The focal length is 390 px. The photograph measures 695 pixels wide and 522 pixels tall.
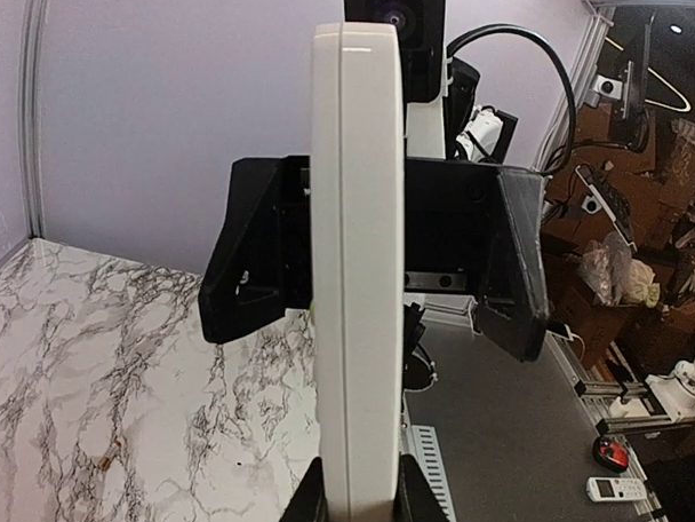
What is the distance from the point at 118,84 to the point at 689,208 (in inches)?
135.06

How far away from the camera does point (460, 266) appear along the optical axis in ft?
0.562

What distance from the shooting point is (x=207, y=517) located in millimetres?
343

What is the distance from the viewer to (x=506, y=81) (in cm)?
60.1

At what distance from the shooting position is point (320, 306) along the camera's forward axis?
6.3 cm

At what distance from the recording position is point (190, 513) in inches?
13.45

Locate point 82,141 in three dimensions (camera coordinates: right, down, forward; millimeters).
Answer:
(-524, -238, 618)

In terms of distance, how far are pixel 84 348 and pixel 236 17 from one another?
0.575 meters

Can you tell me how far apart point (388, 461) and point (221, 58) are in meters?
0.669

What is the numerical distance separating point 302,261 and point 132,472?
15.22 inches

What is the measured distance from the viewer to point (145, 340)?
53.8 centimetres

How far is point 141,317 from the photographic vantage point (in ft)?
1.887

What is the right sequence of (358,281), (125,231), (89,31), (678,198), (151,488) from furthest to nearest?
(678,198)
(125,231)
(89,31)
(151,488)
(358,281)

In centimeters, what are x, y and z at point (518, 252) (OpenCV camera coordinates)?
(4.9, -0.3, 10.4)

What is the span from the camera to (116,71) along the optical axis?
561mm

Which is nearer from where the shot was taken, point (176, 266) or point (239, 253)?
point (239, 253)

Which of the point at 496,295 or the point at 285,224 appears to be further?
the point at 285,224

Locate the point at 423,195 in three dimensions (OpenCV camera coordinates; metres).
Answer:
(0.030, -0.026, 0.149)

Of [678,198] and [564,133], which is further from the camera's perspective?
[678,198]

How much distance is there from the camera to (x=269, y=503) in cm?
38.3

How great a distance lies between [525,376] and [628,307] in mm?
1673

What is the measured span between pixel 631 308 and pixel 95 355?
245.4cm

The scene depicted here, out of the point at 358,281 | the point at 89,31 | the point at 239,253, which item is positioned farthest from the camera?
the point at 89,31
